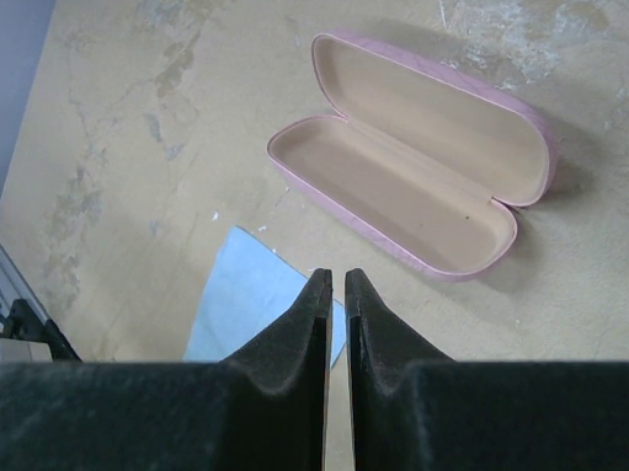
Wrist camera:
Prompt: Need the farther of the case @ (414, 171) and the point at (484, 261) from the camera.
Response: case @ (414, 171)

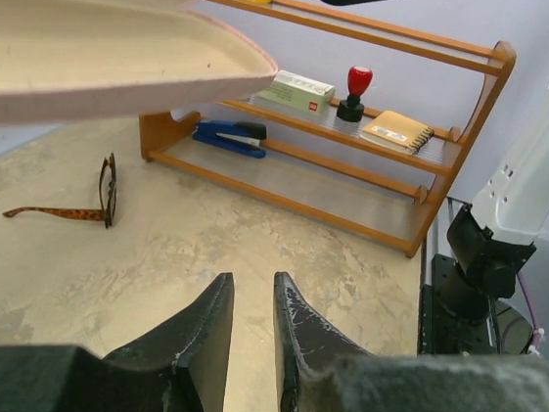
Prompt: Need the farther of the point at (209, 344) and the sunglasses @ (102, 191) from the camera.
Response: sunglasses @ (102, 191)

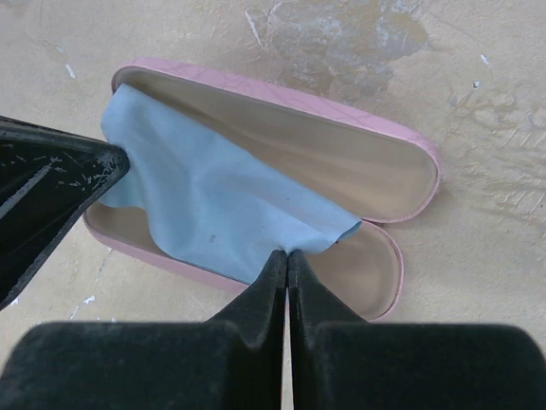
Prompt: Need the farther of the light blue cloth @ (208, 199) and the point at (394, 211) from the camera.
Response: point at (394, 211)

